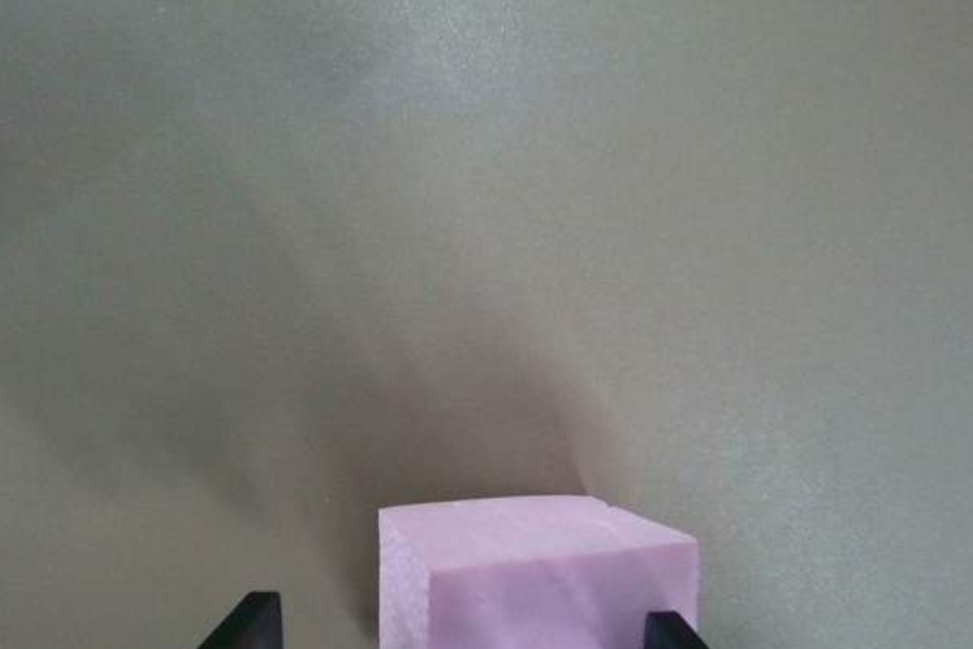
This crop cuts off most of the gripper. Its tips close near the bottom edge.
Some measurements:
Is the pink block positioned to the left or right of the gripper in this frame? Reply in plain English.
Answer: Right.
